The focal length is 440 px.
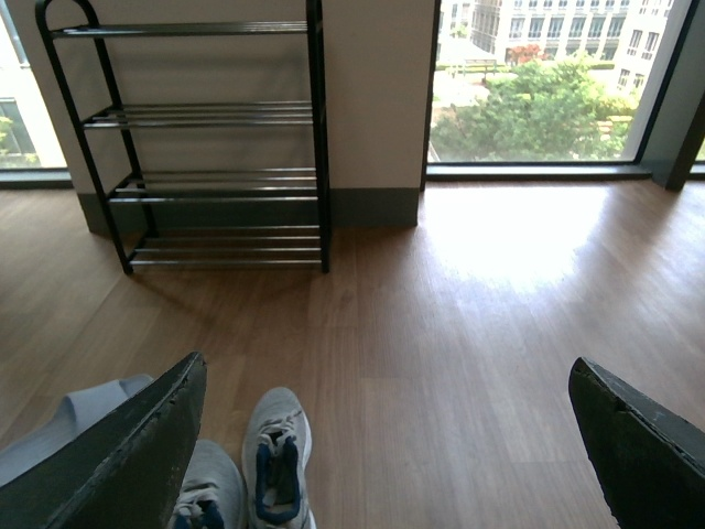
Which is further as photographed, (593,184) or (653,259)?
(593,184)

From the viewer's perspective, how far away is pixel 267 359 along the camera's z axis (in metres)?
0.81

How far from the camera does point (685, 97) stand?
1.41 m

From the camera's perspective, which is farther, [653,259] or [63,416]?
[653,259]

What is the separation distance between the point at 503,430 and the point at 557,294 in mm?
427

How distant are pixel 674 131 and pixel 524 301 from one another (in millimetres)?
1015

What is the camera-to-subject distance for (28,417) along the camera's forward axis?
703 mm

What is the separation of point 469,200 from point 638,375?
79.3cm

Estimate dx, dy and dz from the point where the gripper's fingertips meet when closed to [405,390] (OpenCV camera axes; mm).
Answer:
(84, 185, 654)

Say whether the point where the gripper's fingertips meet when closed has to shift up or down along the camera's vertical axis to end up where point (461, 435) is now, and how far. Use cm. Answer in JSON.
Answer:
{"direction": "down", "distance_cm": 23.6}

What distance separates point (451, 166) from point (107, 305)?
1.23m

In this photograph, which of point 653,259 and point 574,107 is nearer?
point 653,259

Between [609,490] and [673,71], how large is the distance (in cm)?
183.4

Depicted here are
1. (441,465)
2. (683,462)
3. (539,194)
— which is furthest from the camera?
(539,194)

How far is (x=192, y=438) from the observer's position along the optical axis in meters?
0.09

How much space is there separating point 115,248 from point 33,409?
0.54 metres

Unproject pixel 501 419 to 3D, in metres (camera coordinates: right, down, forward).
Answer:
(0.241, 0.241, 0.705)

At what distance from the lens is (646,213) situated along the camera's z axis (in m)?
1.36

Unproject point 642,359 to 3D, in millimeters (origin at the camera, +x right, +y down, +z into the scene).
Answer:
(543, 169, 814)

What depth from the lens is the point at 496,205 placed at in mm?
1409

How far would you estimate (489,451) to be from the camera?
0.66 meters

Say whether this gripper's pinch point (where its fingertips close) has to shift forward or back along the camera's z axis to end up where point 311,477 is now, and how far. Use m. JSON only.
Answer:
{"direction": "forward", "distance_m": 0.524}

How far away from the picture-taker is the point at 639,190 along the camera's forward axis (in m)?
1.53

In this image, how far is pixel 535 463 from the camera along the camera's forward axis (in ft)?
2.11

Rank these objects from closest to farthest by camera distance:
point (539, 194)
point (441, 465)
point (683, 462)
point (683, 462)
point (441, 465)
point (539, 194)

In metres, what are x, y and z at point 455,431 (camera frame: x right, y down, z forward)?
(0.162, 0.254, 0.688)

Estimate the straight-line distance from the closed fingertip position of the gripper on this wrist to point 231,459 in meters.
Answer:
0.63
